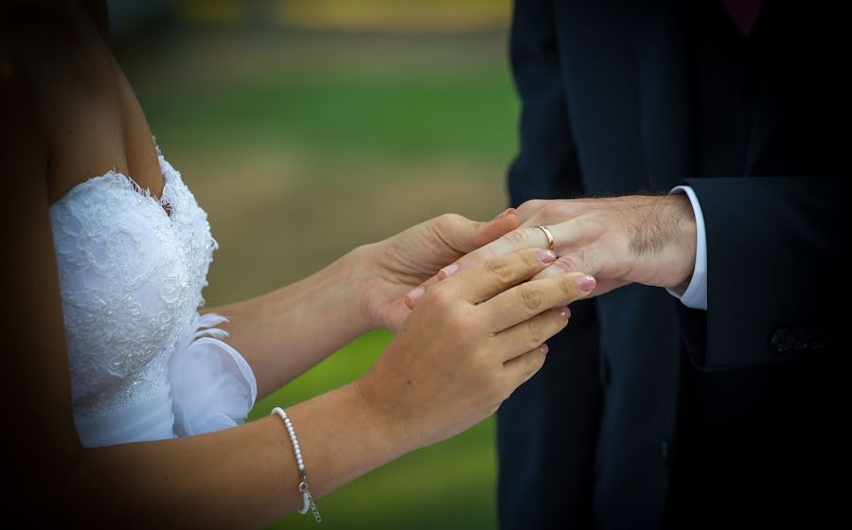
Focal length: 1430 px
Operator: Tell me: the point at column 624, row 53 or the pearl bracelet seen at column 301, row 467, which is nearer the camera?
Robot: The pearl bracelet seen at column 301, row 467
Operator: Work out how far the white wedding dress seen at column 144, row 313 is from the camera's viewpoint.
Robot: 93.9 centimeters
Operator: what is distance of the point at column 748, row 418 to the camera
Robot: 110.5 centimeters
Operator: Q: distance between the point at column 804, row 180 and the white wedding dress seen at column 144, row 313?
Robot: 46.5 centimeters
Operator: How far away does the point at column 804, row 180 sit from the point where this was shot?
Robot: 100.2 centimeters
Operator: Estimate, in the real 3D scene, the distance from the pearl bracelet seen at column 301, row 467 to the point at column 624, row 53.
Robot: 46.3 centimeters
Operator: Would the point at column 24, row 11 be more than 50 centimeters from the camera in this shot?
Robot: Yes
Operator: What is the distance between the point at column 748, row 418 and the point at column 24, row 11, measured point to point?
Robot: 61.1 centimeters
